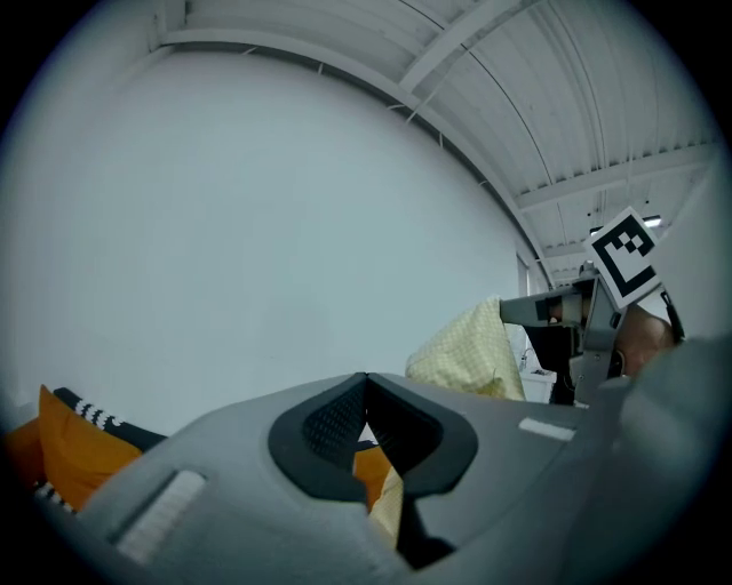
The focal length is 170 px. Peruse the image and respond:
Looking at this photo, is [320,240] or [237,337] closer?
[237,337]

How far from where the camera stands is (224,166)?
46.1 centimetres

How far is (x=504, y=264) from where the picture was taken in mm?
1550

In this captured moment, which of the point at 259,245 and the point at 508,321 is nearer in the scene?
the point at 508,321

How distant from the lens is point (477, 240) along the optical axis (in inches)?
49.21

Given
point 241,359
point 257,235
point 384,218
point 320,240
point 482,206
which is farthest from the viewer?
point 482,206

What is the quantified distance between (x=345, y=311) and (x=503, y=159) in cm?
216.2

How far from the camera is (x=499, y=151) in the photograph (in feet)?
3.82

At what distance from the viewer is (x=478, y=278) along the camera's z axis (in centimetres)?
119.4

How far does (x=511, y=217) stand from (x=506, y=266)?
1.03 metres

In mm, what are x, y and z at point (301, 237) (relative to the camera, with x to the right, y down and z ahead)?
(-233, -197, 596)

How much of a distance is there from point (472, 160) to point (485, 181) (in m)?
0.36

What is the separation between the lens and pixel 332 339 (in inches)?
24.46

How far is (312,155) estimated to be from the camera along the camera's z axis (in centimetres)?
63.4

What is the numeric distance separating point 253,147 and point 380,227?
658 mm

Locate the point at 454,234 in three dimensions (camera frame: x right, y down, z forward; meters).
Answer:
(0.612, -0.383, 1.074)

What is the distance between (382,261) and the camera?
76.1 centimetres

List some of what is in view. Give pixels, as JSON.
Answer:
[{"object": "cloth", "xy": [468, 349]}]
